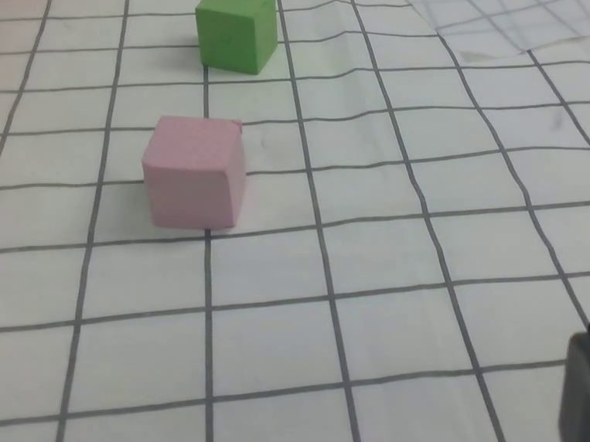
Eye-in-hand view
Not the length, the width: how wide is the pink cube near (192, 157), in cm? 4.4 centimeters
